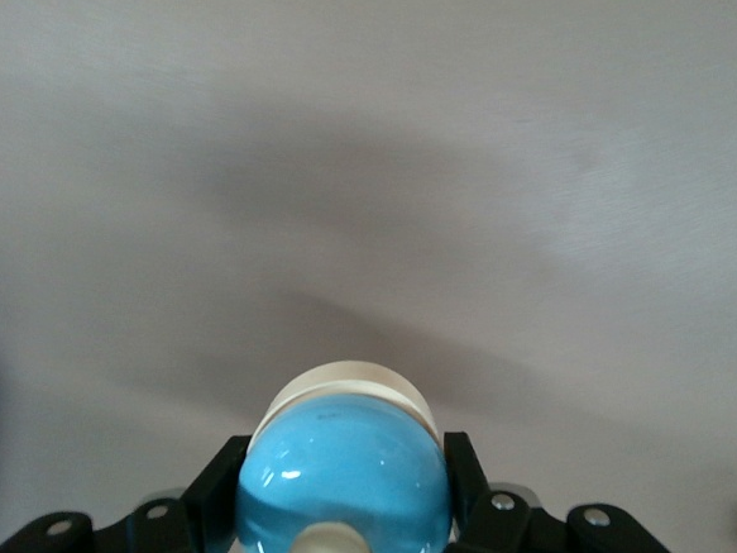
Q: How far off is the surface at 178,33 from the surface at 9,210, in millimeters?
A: 114 millimeters
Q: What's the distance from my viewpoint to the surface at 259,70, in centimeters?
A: 19.7 centimeters
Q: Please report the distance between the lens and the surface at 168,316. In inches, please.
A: 8.8 inches
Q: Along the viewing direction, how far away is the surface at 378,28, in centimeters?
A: 18.7 centimeters
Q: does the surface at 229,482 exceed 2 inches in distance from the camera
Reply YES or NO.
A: YES
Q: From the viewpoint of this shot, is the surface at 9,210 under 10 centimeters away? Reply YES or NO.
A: NO
